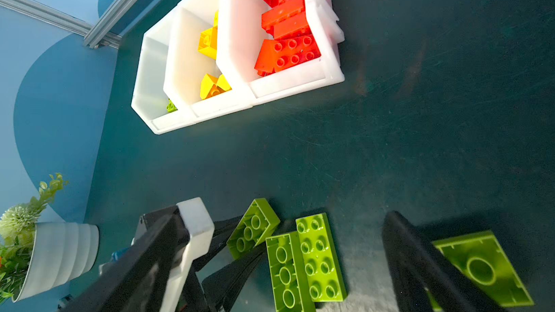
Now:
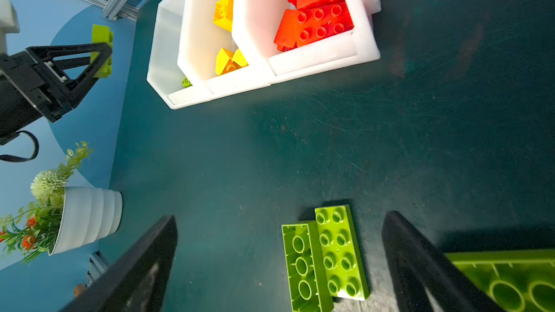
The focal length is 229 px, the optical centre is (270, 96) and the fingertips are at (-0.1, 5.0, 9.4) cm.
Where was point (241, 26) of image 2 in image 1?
[224, 54]
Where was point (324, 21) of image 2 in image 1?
[297, 50]
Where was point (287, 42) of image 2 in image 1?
[266, 68]
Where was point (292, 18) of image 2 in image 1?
[269, 47]
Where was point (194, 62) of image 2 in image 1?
[180, 88]
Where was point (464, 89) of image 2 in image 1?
[412, 104]
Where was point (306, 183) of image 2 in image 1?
[287, 197]
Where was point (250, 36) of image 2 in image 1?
[233, 62]
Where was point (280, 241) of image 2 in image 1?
[264, 255]
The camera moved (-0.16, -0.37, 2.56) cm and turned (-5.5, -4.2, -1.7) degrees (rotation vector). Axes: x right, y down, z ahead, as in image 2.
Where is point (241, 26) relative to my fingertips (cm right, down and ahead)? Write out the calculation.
In image 1: (224, 54)
Lens distortion: small
Corrected for the turn = (224, 54) rotated by (5.5, 4.2, 1.7) degrees = (242, 30)
Shift in y = 30 − 26 = 4 px, too small to triangulate
Depth ≈ 23.6 cm
Right of the camera ≈ -3.0 cm
Down from the camera ≈ -6.8 cm
Offset = (right, down, depth) − fingertips = (-3.0, -6.8, 23.6) − (-0.1, 5.0, 9.4) = (-2.9, -11.8, 14.2) cm
If I closed now, would that point be between the fingertips? no
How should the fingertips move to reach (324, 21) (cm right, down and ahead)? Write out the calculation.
In image 1: (297, 50)
Lens distortion: small
Corrected for the turn = (297, 50) rotated by (5.5, 4.2, 1.7) degrees = (317, 27)
Shift in x = 317 − 324 = -7 px, too small to triangulate
Depth ≈ 21.6 cm
Right of the camera ≈ 5.1 cm
Down from the camera ≈ -6.6 cm
Offset = (right, down, depth) − fingertips = (5.1, -6.6, 21.6) − (-0.1, 5.0, 9.4) = (5.2, -11.6, 12.2) cm
If I closed now, would that point be between the fingertips? no
